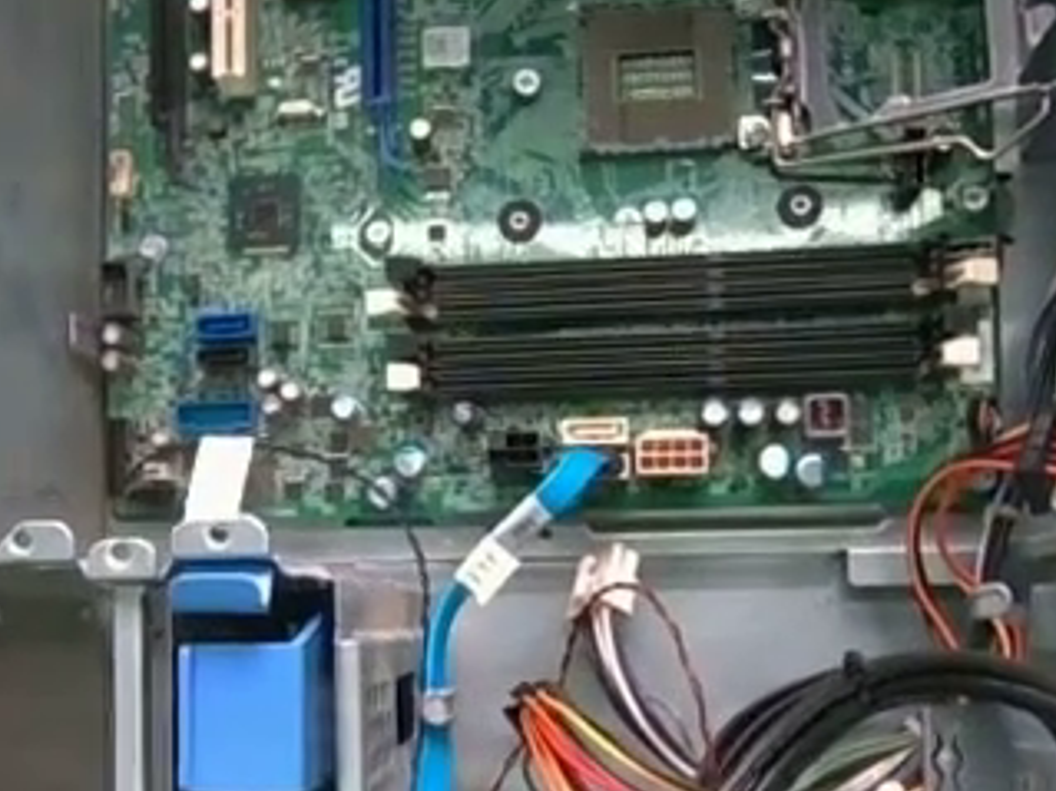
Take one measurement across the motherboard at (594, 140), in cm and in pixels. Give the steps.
Physical span ≈ 24.6 cm
Endpoints: (110, 140), (1014, 140)
Span in pixels = 1014 − 110 = 904 px
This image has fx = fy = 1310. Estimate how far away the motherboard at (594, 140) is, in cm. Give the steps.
Distance from the camera = focal length × physical span ÷ span in pixels = 1310 × 24.6 ÷ 904 = 35.6 cm
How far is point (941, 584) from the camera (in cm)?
33.7
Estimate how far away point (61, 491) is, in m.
0.357
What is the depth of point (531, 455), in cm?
35.1
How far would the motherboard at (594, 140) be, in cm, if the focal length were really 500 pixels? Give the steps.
Distance from the camera = focal length × physical span ÷ span in pixels = 500 × 24.6 ÷ 904 = 13.6 cm
